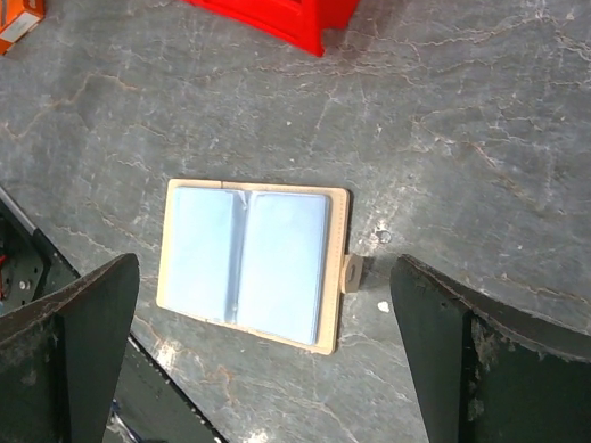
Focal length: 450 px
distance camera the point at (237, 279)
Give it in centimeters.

31.2 cm

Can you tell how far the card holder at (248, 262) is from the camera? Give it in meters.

0.308 m

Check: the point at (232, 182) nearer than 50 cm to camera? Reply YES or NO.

YES

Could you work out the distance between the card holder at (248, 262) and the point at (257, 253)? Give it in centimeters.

1.0 cm

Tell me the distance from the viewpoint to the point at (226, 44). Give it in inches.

13.3 in

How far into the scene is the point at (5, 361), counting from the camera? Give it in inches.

2.8 in

